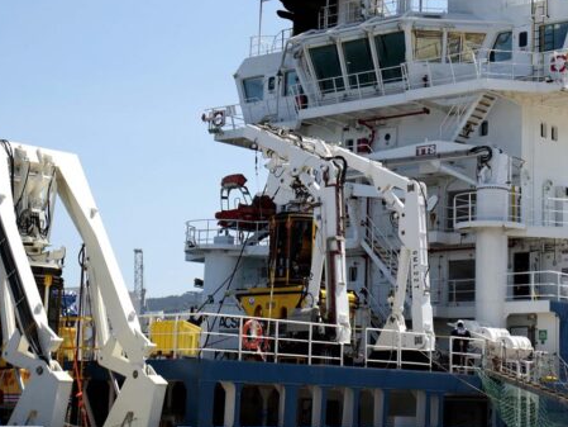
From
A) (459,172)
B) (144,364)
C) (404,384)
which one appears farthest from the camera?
(459,172)

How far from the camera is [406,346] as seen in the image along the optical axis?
24454mm

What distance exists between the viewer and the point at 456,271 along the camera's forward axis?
2955 centimetres

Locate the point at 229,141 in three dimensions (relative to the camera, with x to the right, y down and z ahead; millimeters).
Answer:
(-1419, -1896, 32128)

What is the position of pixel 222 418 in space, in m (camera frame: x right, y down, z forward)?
(-1.10, 3.69, 22.51)

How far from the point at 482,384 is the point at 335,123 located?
31.1 feet

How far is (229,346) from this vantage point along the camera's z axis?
26131 millimetres

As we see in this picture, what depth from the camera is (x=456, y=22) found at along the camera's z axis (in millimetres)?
29905

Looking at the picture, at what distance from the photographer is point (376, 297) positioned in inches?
1137

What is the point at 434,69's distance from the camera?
97.8 feet

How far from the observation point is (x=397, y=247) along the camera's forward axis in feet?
95.2

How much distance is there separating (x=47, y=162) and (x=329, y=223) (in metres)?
6.40

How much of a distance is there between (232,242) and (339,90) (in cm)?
482

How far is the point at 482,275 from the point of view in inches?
1083

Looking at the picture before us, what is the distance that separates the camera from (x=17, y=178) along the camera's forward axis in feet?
63.8

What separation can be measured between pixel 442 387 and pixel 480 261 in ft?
13.7

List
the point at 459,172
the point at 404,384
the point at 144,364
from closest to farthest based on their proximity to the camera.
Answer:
1. the point at 144,364
2. the point at 404,384
3. the point at 459,172

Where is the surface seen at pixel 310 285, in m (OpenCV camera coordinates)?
(0.53, 1.41, 24.14)

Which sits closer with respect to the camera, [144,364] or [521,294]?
[144,364]

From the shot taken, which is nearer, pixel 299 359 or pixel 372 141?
pixel 299 359

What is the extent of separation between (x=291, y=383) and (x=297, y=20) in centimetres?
1589

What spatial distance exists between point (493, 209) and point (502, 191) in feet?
1.53

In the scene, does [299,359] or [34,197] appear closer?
[34,197]
